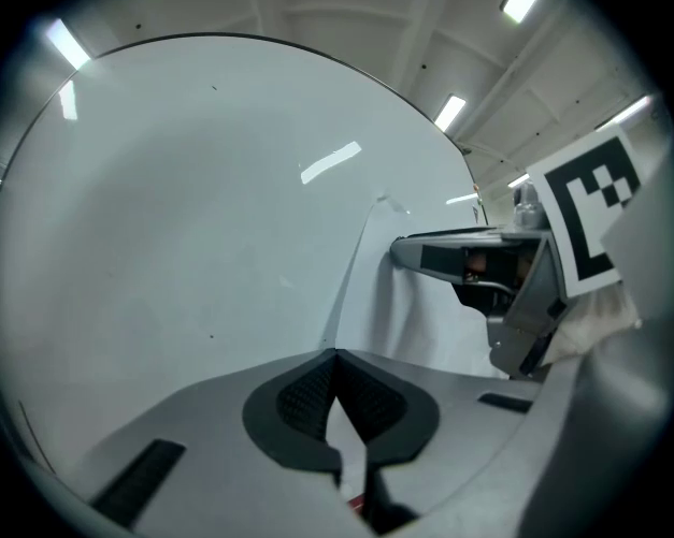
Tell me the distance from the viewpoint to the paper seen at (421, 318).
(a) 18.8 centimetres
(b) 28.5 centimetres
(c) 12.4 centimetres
(a)
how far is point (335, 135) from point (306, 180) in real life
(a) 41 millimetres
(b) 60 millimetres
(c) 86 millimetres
(c)
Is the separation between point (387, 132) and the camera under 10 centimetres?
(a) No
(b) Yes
(a)
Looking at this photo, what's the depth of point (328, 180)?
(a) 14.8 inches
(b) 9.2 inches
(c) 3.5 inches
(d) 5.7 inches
(d)
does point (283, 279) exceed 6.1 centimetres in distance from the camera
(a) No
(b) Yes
(b)
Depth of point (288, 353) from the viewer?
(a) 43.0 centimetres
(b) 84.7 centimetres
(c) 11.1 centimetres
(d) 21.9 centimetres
(c)
